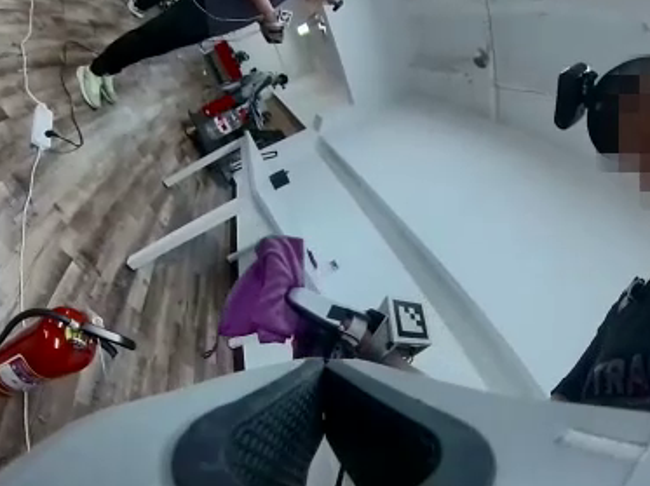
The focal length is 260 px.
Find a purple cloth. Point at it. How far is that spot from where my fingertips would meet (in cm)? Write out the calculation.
Where the fingertips would meet: pixel (338, 353), depth ~ 11.0 cm
Purple cloth: pixel (255, 309), depth ~ 31.1 cm
Forward = object depth - fingertip depth = 31.1 - 11.0 = 20.1 cm
Right of the fingertips ~ -8.7 cm
Down from the fingertips ~ 4.1 cm
Total distance = sqrt(forward**2 + right**2 + down**2) = sqrt(20.1**2 + (-8.7)**2 + 4.1**2) = 22.3 cm
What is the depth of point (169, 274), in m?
1.418
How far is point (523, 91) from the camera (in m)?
1.858
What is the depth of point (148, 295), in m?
1.158
